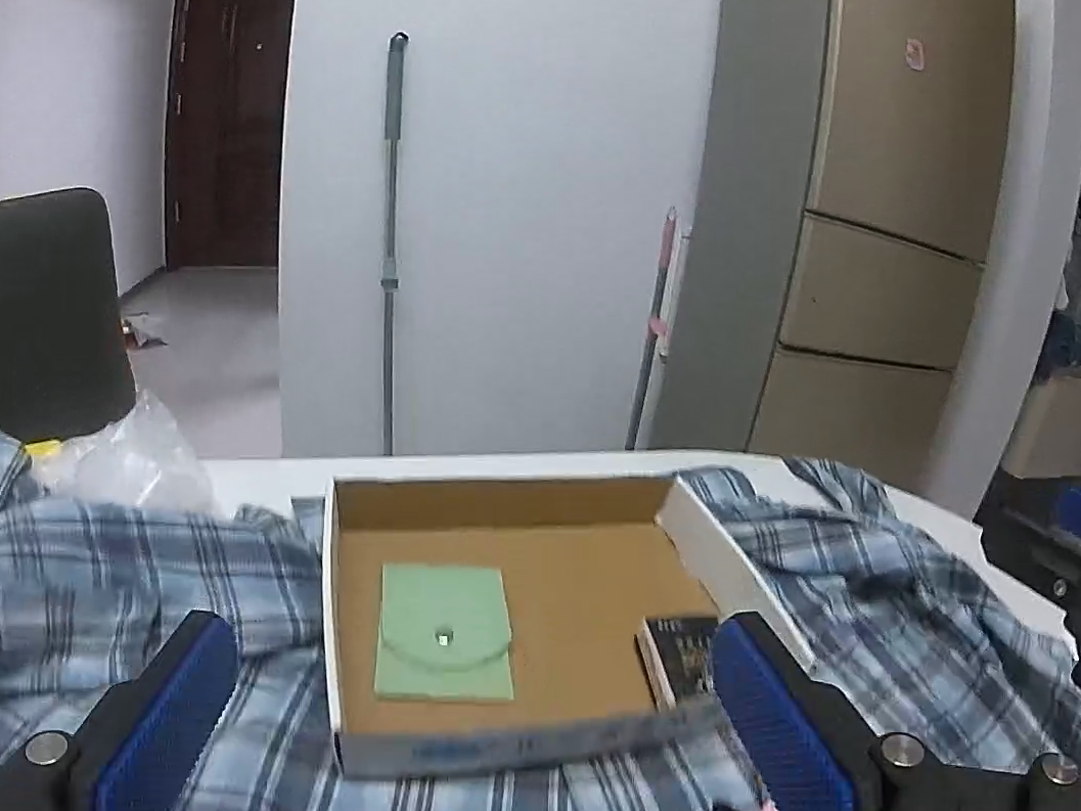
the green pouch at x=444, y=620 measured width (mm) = 70
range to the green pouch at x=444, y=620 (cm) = 33.3
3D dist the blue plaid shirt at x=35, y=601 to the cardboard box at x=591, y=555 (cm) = 33.2
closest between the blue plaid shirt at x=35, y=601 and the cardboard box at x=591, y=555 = blue plaid shirt
